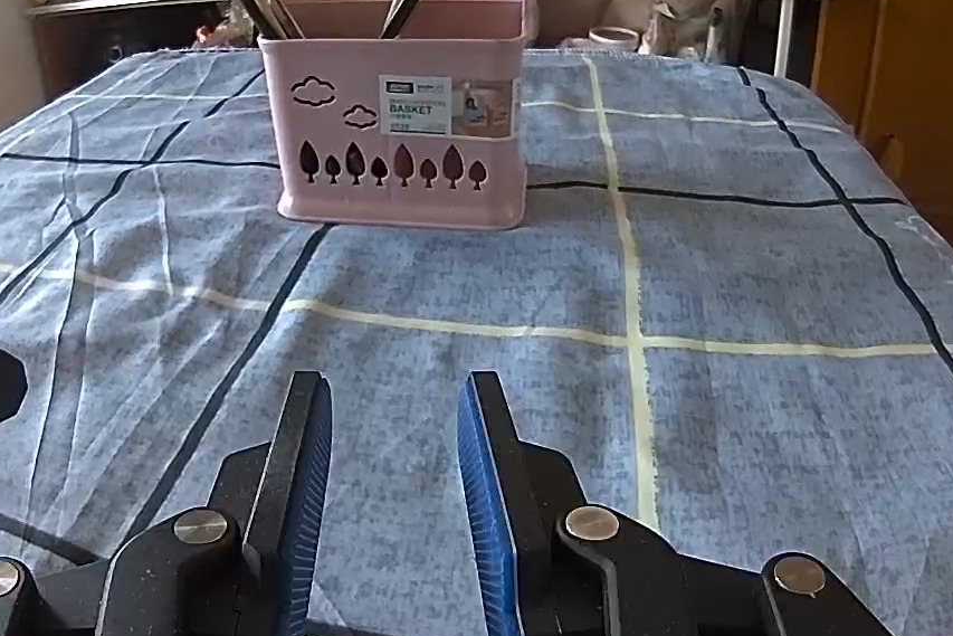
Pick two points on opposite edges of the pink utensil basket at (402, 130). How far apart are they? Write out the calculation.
Physical size ≈ 13.8 cm
Edges: (269, 91), (517, 94)
Size in pixels = sqrt((517 - 269)^2 + (94 - 91)^2) = 248 px
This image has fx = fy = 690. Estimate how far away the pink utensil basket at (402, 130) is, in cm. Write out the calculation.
Depth = focal length * physical size / size in pixels = 690 * 13.8 / 248 = 38.4 cm
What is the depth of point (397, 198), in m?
0.40
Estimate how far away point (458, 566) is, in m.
0.20
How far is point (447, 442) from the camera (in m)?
0.25
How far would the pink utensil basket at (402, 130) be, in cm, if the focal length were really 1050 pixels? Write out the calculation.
Depth = focal length * physical size / size in pixels = 1050 * 13.8 / 248 = 58.4 cm
